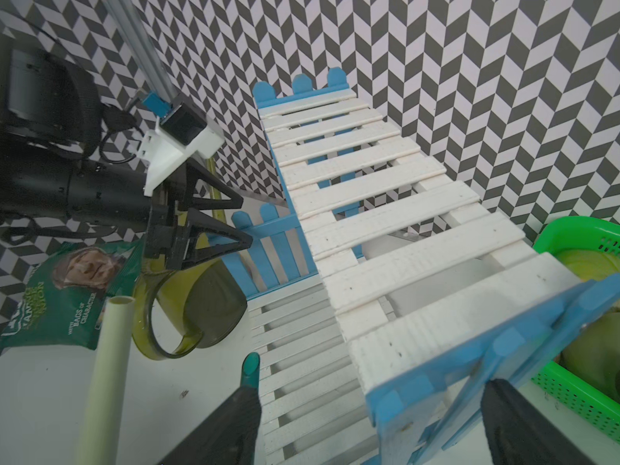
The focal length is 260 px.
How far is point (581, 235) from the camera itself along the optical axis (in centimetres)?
33.3

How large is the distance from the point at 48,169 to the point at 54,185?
1.2cm

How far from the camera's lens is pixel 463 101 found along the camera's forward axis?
34.1 centimetres

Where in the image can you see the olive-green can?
(202,315)

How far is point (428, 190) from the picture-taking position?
15.2cm

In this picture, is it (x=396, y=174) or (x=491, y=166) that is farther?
(x=491, y=166)

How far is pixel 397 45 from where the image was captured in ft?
1.139

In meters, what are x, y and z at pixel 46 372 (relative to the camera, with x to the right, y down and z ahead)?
(-0.390, 0.197, 0.445)

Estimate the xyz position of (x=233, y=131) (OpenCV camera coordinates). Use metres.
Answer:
(-0.158, -0.204, 0.599)

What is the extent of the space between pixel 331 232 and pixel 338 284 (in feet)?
0.106

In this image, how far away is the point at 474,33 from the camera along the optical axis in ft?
0.969

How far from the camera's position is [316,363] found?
30.6 centimetres

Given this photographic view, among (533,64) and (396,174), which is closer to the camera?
(396,174)

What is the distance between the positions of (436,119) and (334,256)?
0.350m

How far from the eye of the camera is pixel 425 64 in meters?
0.343

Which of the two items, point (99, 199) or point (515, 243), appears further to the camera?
point (99, 199)

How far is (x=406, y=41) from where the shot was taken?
0.340 m

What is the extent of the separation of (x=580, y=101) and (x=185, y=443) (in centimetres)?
45.7
